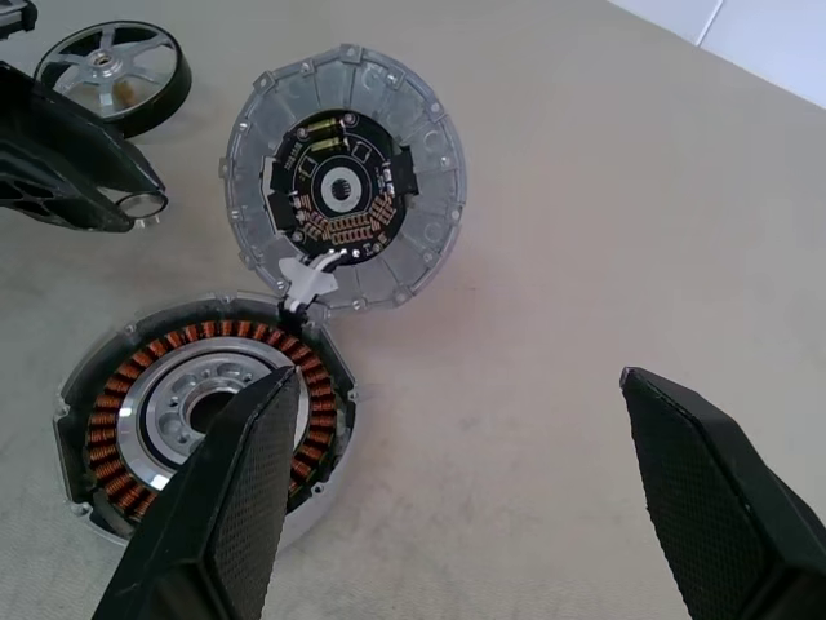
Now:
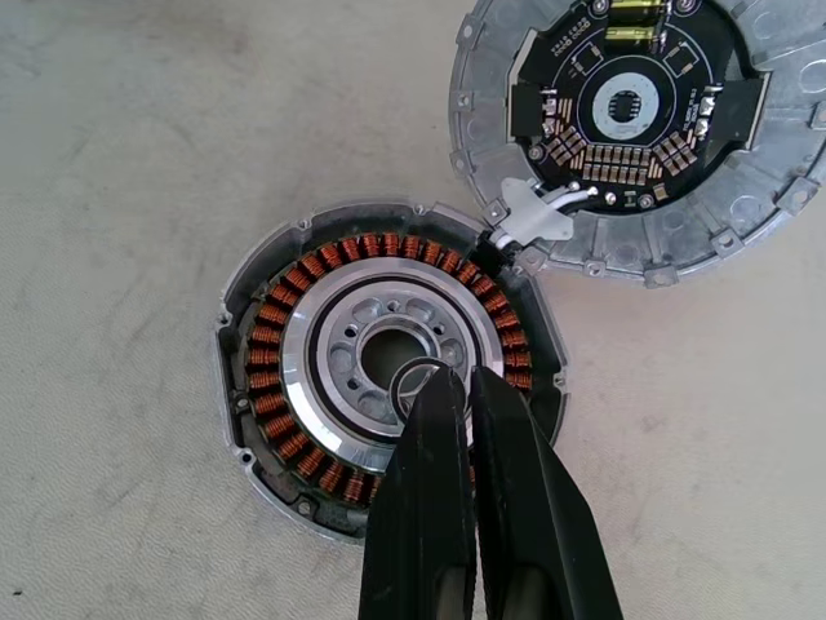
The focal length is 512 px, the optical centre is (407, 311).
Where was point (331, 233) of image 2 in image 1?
[159, 332]
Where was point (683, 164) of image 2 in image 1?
[389, 216]
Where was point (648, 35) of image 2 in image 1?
[335, 142]
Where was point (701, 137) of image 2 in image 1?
[393, 195]
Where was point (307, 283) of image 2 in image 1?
[138, 372]
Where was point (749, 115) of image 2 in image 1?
[411, 173]
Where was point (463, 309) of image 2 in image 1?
[268, 360]
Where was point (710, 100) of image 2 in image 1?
[388, 170]
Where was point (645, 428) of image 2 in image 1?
[463, 427]
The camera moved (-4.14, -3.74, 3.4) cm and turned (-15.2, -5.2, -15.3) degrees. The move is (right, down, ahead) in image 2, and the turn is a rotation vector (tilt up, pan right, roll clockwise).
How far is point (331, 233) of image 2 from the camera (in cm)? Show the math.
In image 1: (159, 332)
Lens distortion: small
With the camera's turn undone = (159, 332) rotated by (15.2, 5.2, 15.3) degrees = (226, 136)
Disparity in x = 226 − 331 = -105 px
Pixels from centre = 226 − 407 = -181 px
Depth = (focal length × move right − pixels from centre × move ahead) / disparity = (512 × (-4.14) − (-181) × 3.4) / (-105) = (-2119.68 − (-615.4)) / (-105) = -1504.28 / (-105) = 14.3 cm
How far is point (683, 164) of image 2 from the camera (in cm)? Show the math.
In image 1: (389, 216)
Lens distortion: small
With the camera's turn undone = (389, 216) rotated by (15.2, 5.2, 15.3) degrees = (483, 70)
Disparity in x = 483 − 683 = -200 px
Pixels from centre = 483 − 407 = 76 px
Depth = (focal length × move right − pixels from centre × move ahead) / disparity = (512 × (-4.14) − 76 × 3.4) / (-200) = (-2119.68 − 258.4) / (-200) = -2378.08 / (-200) = 11.9 cm
